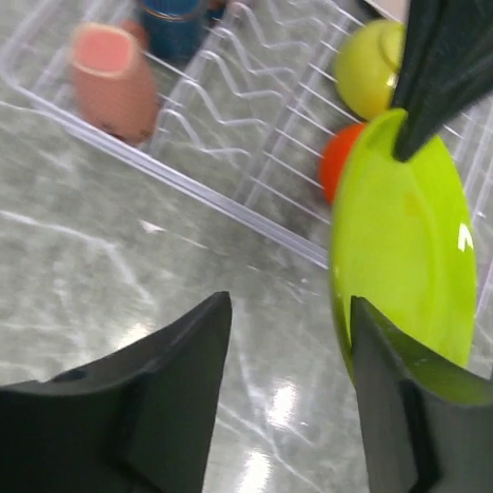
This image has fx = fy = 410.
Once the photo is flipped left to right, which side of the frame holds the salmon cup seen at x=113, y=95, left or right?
right

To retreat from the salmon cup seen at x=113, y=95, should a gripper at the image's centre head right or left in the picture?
right

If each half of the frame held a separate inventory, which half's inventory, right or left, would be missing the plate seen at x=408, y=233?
left

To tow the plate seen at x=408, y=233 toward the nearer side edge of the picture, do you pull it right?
yes

